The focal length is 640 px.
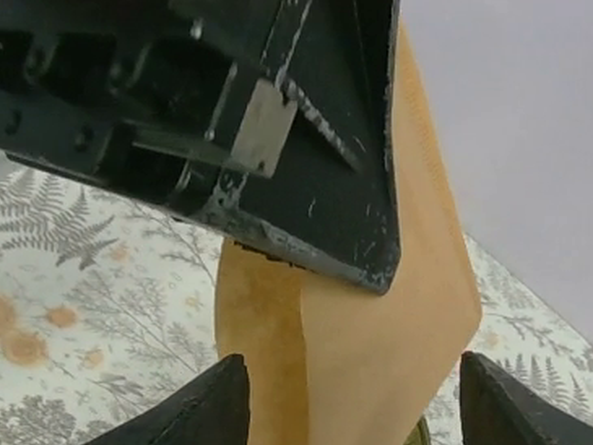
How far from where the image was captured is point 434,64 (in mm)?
699

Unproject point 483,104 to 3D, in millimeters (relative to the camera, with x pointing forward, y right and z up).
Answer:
(677, 199, 125)

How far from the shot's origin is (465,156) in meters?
0.719

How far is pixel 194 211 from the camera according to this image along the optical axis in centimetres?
9.3

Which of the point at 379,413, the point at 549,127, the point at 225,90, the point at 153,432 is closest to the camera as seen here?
the point at 225,90

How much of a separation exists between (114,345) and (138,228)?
0.129 meters

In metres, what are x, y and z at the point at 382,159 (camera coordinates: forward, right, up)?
(0.144, 0.019, 0.014)

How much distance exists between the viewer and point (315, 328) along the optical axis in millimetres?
152

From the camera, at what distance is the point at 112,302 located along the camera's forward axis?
550mm

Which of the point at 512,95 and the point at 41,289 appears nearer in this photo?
the point at 41,289

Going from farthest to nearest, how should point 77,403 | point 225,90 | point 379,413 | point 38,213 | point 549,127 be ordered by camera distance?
point 549,127 > point 38,213 > point 77,403 > point 379,413 > point 225,90

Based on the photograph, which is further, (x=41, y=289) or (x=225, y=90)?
(x=41, y=289)

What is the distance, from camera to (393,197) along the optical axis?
0.151 metres

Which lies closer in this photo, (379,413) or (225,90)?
(225,90)

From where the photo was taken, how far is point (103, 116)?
3.26 inches

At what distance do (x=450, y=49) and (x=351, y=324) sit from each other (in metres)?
0.576

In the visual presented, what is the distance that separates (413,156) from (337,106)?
70 millimetres

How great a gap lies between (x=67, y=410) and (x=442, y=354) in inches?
14.32

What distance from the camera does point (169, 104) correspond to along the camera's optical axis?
73 mm

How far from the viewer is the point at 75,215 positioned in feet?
1.972

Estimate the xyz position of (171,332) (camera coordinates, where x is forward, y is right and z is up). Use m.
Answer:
(0.548, -0.106, -0.094)

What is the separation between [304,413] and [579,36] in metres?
0.548

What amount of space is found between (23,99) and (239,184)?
0.109ft
